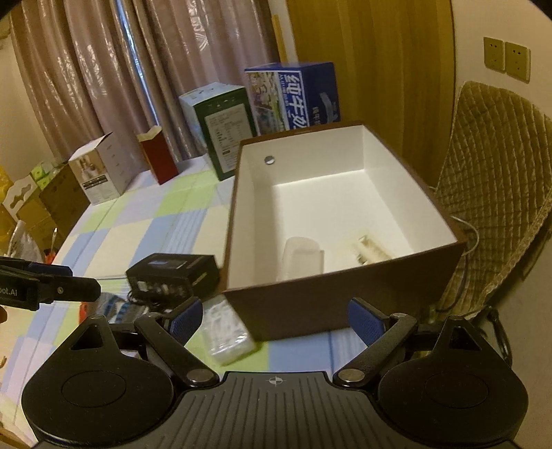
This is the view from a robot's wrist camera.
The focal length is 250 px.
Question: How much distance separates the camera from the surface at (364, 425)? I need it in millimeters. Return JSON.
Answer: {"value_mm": 40}

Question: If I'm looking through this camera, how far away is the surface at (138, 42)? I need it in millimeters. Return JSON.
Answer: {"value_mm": 998}

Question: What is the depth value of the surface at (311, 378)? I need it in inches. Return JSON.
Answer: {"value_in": 2.2}

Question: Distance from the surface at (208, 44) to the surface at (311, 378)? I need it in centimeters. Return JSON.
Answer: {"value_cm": 154.9}

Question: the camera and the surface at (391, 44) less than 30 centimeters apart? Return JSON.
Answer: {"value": false}

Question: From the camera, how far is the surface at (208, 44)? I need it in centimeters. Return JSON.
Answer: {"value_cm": 108.2}

